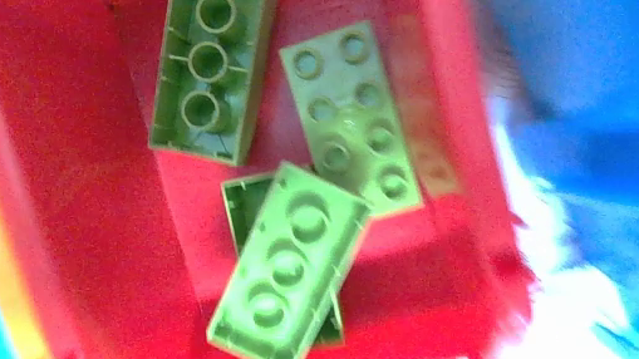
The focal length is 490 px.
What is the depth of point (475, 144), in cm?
10.7
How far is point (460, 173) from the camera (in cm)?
10.9
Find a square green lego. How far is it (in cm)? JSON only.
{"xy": [335, 69], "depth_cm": 16.1}
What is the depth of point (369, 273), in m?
0.190
